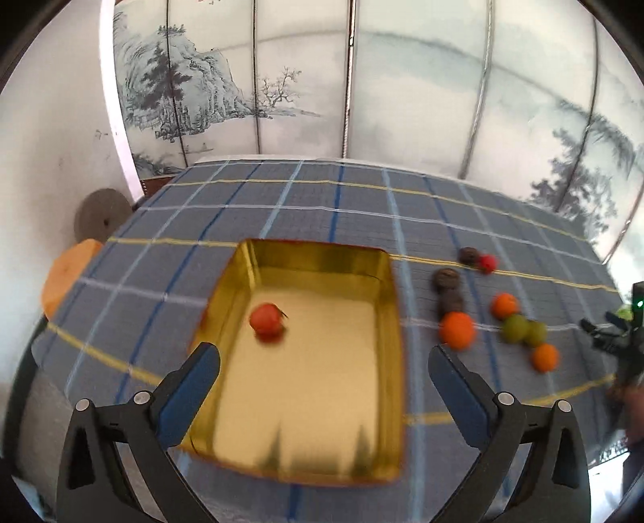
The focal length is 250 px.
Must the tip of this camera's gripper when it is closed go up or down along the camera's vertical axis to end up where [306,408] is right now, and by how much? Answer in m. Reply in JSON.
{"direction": "down", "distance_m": 0.088}

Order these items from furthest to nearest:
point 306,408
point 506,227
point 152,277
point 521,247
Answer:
point 506,227 > point 521,247 > point 152,277 > point 306,408

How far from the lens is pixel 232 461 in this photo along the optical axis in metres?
0.157

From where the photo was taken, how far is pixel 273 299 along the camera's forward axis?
285 mm

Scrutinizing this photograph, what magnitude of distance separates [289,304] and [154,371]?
0.176 m

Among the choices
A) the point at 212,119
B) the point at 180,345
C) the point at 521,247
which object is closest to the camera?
the point at 180,345

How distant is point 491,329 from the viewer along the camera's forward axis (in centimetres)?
25.4

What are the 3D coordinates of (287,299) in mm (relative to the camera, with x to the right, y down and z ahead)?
(-41, 31, 284)

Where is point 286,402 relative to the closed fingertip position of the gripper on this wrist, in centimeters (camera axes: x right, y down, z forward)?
(-3.3, 8.5, 7.2)

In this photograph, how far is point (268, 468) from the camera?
15.8 centimetres

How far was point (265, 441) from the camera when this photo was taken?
0.175 meters

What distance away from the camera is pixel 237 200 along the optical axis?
440 millimetres

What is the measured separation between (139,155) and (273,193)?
1.452m

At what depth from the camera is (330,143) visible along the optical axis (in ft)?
2.965

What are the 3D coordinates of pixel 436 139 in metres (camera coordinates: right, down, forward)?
(0.430, -0.505, 0.770)

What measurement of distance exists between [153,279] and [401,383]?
0.338 m

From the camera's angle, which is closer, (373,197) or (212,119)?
(373,197)

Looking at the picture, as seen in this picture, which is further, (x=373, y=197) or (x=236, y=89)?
(x=236, y=89)

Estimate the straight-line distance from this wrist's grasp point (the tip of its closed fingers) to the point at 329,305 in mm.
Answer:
150

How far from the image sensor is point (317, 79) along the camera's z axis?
0.732 m

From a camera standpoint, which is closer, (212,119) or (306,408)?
(306,408)

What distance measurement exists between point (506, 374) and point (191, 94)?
1525 mm

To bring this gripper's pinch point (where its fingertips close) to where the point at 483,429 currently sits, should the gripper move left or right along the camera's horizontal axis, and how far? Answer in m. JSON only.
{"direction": "right", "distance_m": 0.051}

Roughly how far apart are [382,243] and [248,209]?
24.1cm

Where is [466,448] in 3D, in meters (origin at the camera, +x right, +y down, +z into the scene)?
(0.135, 0.167, 0.160)

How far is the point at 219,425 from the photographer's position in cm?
18.0

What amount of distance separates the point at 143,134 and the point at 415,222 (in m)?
1.616
